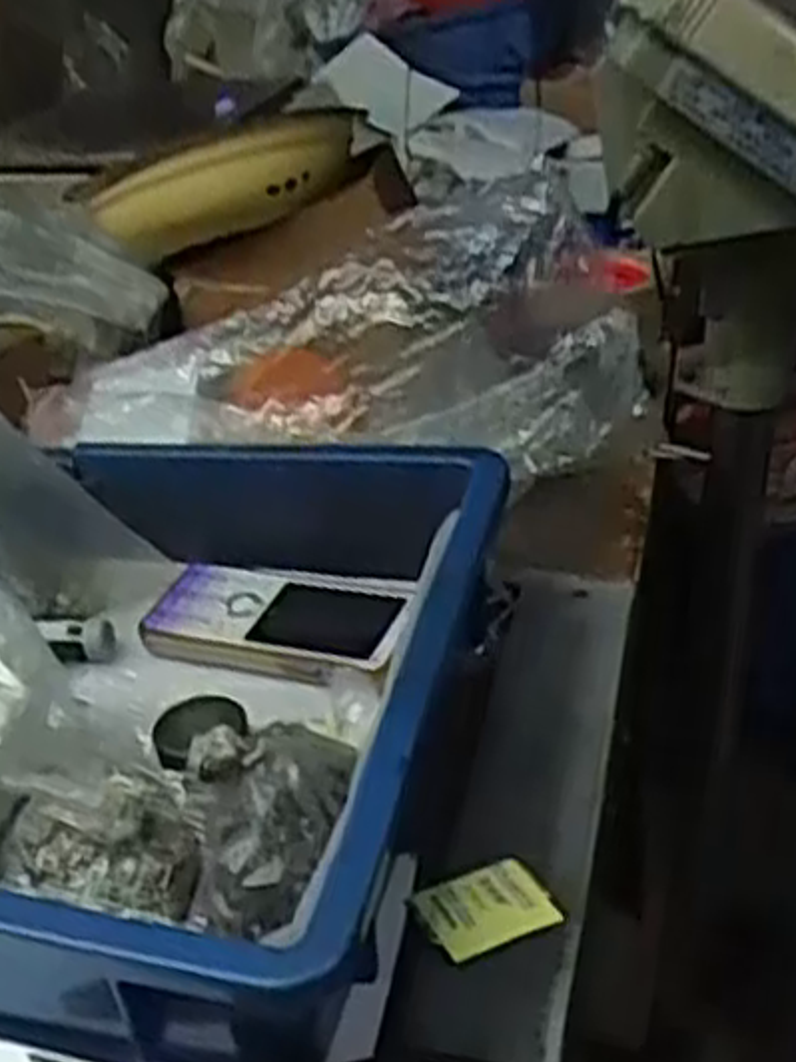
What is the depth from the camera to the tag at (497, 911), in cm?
46.3
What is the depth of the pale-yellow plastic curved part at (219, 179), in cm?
89.1
